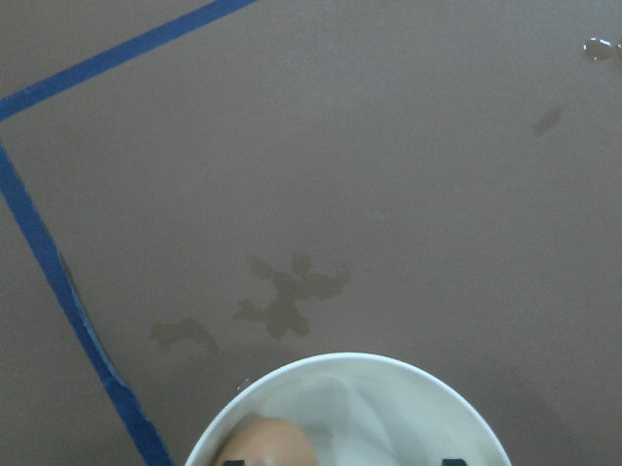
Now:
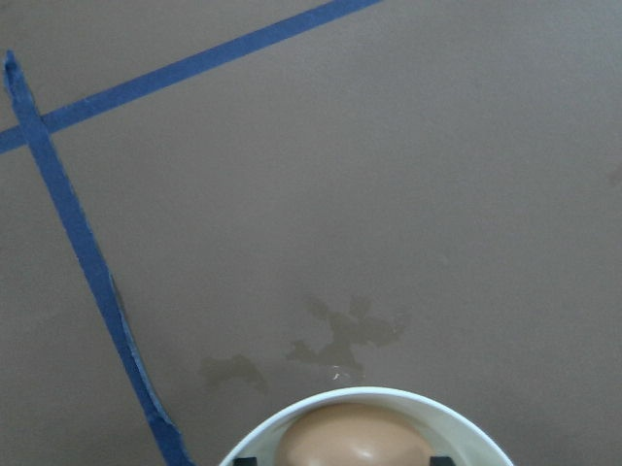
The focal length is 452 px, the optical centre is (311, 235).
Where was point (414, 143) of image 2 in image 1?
[345, 108]
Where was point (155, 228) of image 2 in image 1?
[99, 205]
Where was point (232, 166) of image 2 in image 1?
[171, 142]
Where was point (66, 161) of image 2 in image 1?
[10, 149]
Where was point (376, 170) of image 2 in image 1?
[310, 136]
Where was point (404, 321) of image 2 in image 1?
[345, 275]
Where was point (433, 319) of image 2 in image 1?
[373, 271]
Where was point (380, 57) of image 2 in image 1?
[308, 30]
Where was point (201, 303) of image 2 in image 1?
[149, 272]
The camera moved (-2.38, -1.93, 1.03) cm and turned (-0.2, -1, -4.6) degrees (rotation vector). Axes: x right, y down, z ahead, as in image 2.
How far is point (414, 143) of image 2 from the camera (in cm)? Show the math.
Same point in image 1: (345, 108)
Lens distortion: small
Corrected for the turn = (345, 108) rotated by (0.2, 1, 4.6) degrees = (363, 110)
Disparity in x = 363 − 414 = -51 px
Pixels from centre = 363 − 311 = 52 px
Depth = (focal length × move right − pixels from centre × move ahead) ÷ disparity = (452 × (-2.38) − 52 × 1.03) ÷ (-51) = (-1075.76 − 53.56) ÷ (-51) = -1129.32 ÷ (-51) = 22.1 cm
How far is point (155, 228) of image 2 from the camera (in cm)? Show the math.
Same point in image 1: (99, 205)
Lens distortion: small
Corrected for the turn = (99, 205) rotated by (0.2, 1, 4.6) degrees = (112, 187)
Disparity in x = 112 − 155 = -43 px
Pixels from centre = 112 − 311 = -199 px
Depth = (focal length × move right − pixels from centre × move ahead) ÷ disparity = (452 × (-2.38) − (-199) × 1.03) ÷ (-43) = (-1075.76 − (-204.97)) ÷ (-43) = -870.79 ÷ (-43) = 20.3 cm
